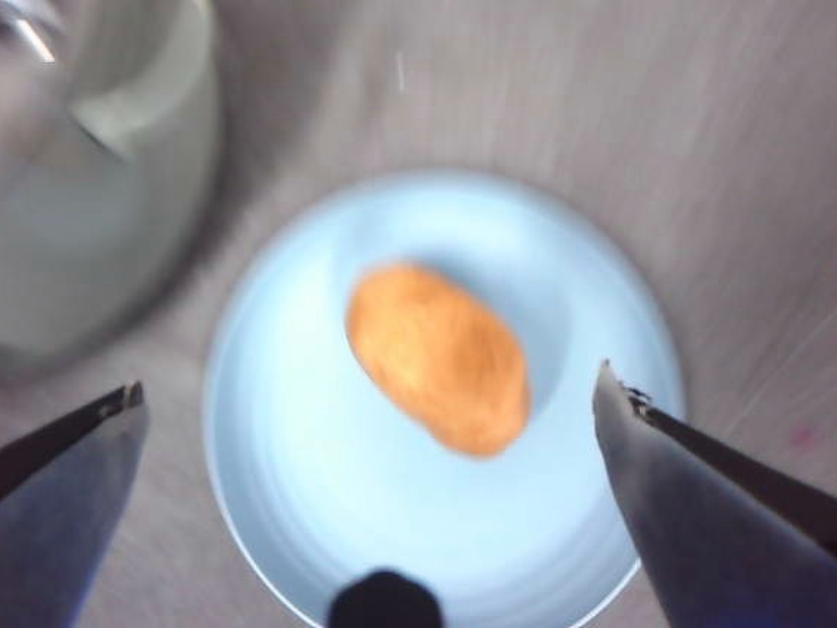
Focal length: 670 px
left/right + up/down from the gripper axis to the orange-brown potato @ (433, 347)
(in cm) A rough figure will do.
Shift 2 cm right and 5 cm down.
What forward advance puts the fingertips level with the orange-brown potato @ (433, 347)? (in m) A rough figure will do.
0.11 m from the fingertips.
